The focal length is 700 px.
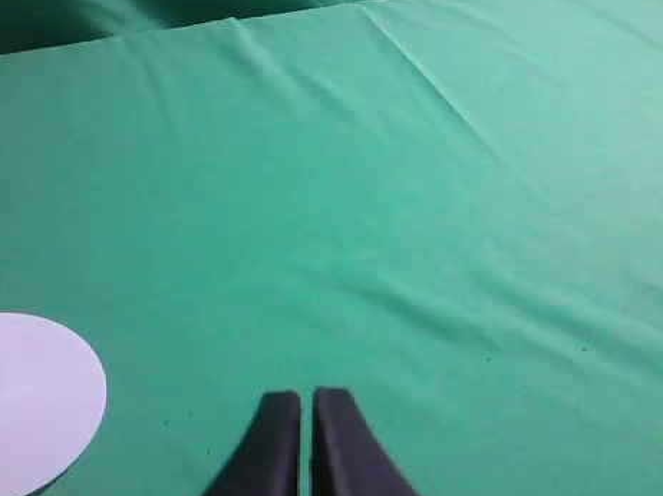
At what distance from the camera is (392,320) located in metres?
0.407

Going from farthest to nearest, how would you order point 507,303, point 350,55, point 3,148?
point 350,55 → point 3,148 → point 507,303

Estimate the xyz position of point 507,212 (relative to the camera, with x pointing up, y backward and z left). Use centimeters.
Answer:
(2.4, -48.3, -11.8)

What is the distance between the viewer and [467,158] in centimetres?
53.1

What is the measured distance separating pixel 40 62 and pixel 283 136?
25.8cm

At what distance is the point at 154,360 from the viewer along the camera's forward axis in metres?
0.382

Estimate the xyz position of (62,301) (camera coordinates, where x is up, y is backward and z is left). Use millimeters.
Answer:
(-32, -414, 160)

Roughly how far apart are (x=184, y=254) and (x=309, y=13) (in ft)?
1.226

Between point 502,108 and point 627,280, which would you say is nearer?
point 627,280

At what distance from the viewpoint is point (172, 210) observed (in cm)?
48.2

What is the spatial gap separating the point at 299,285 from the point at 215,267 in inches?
2.16

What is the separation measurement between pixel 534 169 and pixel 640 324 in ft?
0.500

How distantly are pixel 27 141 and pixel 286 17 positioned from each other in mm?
297

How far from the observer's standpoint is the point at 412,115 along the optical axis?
0.577 m

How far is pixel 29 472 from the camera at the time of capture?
0.325 meters

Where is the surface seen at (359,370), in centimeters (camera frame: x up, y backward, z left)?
(-6.6, -38.0, -1.5)

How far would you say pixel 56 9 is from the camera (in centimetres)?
67.0

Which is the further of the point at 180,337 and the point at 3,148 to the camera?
the point at 3,148

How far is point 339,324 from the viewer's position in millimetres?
405

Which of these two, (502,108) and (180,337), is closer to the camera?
(180,337)

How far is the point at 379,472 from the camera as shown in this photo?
9.0 centimetres

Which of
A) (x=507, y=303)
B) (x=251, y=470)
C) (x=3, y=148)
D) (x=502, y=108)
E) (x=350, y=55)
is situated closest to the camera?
(x=251, y=470)

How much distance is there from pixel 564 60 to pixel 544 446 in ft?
1.354
